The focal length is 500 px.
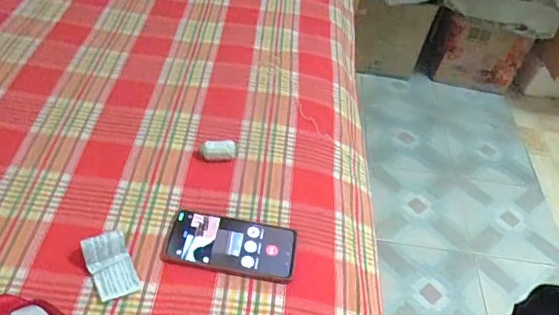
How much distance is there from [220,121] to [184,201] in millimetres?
168

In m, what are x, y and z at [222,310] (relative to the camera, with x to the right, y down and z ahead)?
(-0.067, 0.180, 0.581)

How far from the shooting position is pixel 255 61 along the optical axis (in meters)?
0.916

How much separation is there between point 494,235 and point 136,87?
124.2 centimetres

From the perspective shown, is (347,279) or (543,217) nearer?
(347,279)

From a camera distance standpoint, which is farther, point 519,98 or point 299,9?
point 519,98

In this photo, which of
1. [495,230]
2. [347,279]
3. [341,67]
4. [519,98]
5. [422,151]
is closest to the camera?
[347,279]

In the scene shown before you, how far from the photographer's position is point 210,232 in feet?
2.119

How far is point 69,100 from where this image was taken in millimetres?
791

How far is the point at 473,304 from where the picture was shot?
56.74 inches

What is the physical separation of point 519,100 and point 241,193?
1.784m

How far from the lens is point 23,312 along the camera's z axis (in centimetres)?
51.6

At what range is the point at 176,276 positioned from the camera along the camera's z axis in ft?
1.985

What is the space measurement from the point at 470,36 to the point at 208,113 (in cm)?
140.4

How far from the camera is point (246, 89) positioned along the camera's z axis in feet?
2.800

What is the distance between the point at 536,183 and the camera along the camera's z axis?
1736 millimetres

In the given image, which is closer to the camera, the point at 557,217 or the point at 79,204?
the point at 79,204

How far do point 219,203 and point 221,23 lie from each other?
457 mm

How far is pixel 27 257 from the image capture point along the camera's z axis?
1.974ft

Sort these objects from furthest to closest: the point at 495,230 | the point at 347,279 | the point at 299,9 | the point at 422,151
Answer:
the point at 422,151, the point at 495,230, the point at 299,9, the point at 347,279

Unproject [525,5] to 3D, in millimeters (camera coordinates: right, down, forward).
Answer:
(951, -587, 1913)

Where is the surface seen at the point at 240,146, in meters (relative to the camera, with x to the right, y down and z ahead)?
(-0.059, -0.017, 0.751)

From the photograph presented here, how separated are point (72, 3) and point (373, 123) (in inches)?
42.44
